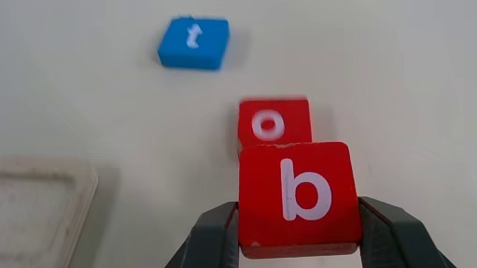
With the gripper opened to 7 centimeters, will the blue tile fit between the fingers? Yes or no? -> yes
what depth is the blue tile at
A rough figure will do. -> approximately 19 centimeters
